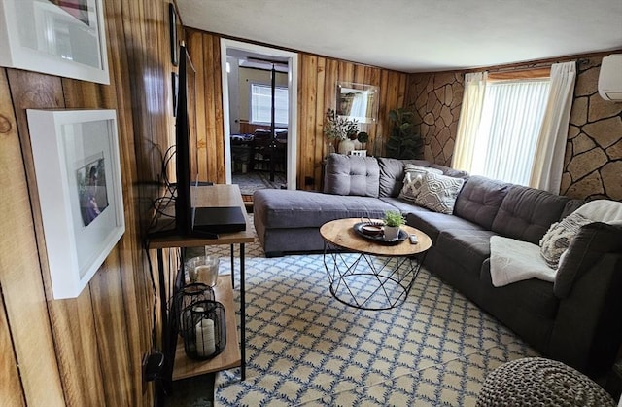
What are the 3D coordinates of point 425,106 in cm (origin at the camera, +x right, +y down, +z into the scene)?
(172, -146, 484)

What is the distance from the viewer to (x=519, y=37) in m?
2.58

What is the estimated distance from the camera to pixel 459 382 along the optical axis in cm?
178

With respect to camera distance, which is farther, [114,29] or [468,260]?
[468,260]

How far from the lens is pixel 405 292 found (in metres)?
2.70

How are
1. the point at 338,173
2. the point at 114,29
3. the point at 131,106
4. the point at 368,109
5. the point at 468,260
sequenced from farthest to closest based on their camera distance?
the point at 368,109
the point at 338,173
the point at 468,260
the point at 131,106
the point at 114,29

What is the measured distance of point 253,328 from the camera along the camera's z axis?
2113 mm

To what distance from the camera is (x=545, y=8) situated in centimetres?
196

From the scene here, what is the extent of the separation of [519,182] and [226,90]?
359cm

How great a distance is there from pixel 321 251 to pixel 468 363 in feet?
5.81

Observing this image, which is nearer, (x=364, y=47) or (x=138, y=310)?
(x=138, y=310)

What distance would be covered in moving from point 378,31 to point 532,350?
2753 millimetres

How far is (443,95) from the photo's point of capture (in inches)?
177

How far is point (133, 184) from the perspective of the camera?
3.79ft

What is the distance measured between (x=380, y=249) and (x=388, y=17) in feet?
5.80

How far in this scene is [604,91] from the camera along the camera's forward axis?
2.55 meters

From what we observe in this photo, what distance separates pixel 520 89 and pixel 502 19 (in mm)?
1627

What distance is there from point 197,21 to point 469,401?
3896 millimetres

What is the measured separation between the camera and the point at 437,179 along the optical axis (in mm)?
3652

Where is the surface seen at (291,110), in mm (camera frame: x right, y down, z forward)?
(-272, -1268, 4375)

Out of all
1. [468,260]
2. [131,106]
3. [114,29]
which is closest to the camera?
[114,29]

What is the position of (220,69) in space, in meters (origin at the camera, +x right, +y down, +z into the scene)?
(-1.10, -1.62, 3.88)
